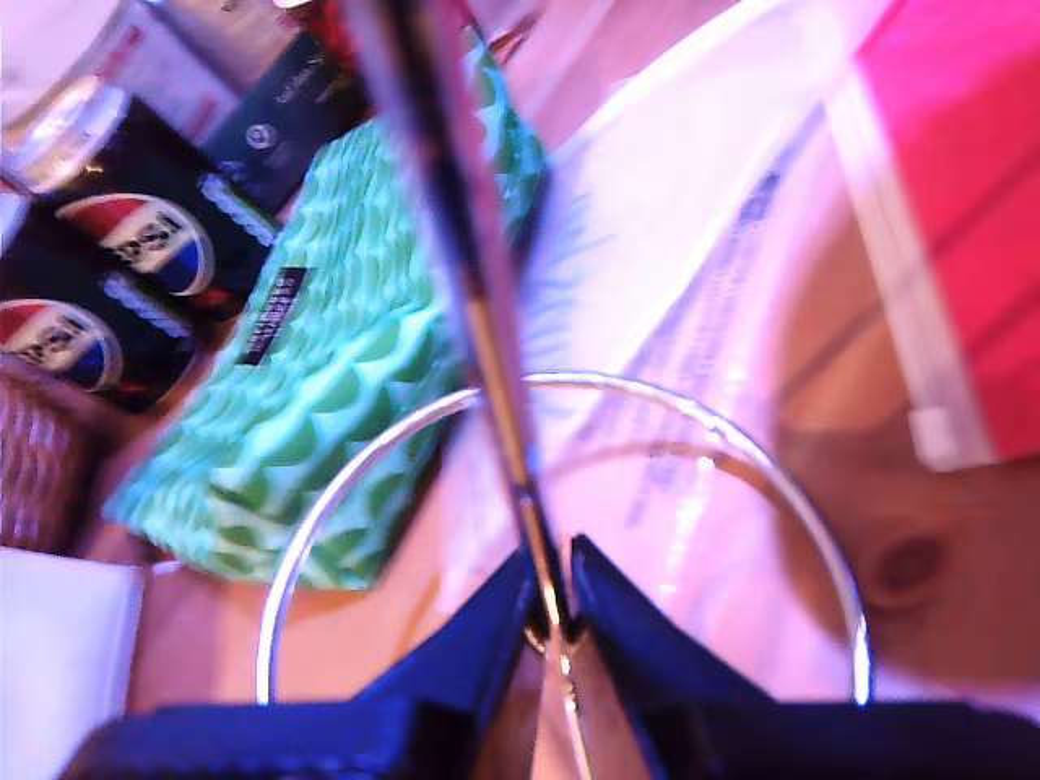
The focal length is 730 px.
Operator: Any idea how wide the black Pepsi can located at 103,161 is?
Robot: About 0.060m.
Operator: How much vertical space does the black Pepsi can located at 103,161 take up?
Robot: About 0.112m.
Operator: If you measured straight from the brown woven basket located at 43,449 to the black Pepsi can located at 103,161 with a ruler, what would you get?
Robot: About 0.141m.
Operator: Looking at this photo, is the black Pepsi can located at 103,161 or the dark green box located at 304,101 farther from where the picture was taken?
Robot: The dark green box.
